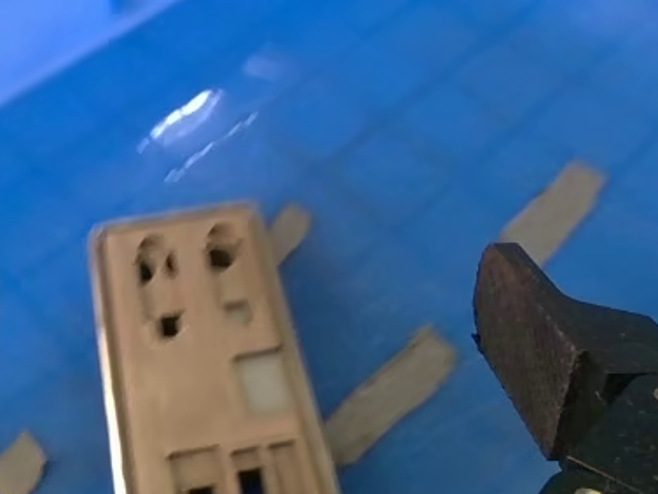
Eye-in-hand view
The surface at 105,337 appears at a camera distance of 181 mm.
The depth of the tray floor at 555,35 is 295 mm.
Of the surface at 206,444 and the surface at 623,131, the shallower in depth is the surface at 206,444.
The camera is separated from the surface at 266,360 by 182 mm.
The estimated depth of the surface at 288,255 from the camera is 226 mm.
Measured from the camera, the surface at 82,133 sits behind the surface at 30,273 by 33 mm.
